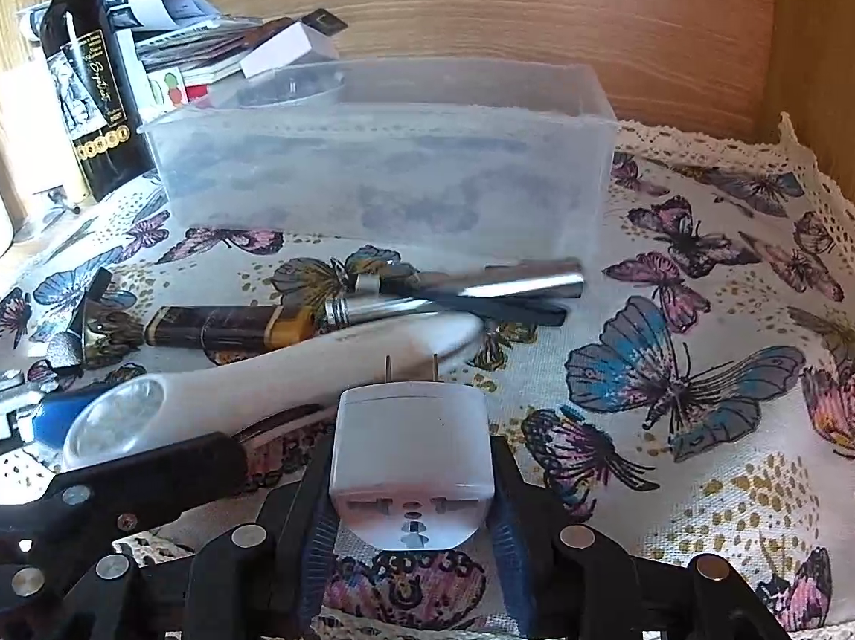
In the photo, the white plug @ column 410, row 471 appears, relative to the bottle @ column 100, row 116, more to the right.
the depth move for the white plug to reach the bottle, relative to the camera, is farther
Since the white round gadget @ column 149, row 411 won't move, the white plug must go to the left in the image to meet it.
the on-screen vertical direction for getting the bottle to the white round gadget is down
